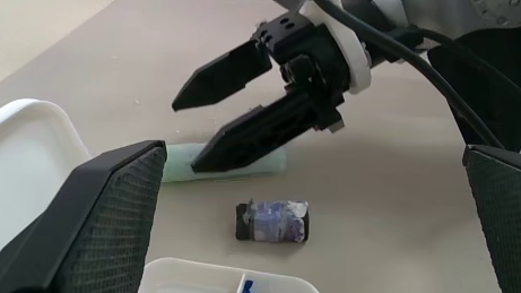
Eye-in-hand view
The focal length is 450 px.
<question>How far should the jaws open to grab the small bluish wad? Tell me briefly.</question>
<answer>Looks like 2 centimetres.</answer>
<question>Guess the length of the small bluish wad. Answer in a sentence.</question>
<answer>I'd say 4 centimetres.</answer>
